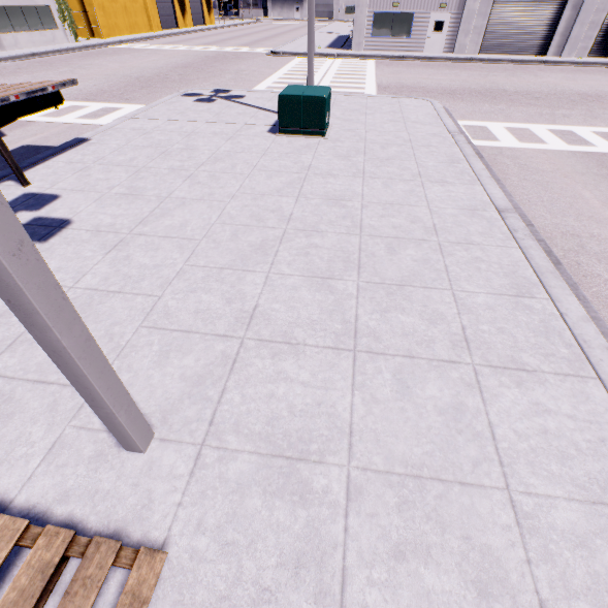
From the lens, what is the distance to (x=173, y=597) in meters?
2.08

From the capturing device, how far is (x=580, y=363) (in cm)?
346

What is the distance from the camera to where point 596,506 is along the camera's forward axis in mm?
2450

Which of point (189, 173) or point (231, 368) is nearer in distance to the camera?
point (231, 368)

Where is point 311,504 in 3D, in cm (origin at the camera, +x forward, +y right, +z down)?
(247, 6, 152)

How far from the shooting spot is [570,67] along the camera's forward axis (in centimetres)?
2313

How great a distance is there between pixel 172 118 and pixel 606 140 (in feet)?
45.3

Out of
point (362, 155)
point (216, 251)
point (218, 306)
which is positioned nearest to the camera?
point (218, 306)

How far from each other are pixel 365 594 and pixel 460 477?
1117mm

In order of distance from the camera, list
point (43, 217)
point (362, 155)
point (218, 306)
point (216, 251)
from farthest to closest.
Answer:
point (362, 155) → point (43, 217) → point (216, 251) → point (218, 306)

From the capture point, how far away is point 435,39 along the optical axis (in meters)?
26.1

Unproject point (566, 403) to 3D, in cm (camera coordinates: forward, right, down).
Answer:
(311, 252, 95)

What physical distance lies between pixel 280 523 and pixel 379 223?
4.73 meters

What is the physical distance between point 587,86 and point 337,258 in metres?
22.3

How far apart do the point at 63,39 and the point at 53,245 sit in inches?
1402

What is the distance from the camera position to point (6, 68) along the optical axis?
19978mm

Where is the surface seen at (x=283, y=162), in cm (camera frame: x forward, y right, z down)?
(793, -48, -335)

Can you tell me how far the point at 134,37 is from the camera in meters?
34.0

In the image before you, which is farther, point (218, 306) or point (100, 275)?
point (100, 275)

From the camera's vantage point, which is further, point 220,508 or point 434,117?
point 434,117

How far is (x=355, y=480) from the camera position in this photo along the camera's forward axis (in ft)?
8.53

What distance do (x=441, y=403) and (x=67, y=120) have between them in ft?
47.9

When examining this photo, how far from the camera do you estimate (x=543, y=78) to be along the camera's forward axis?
63.3ft
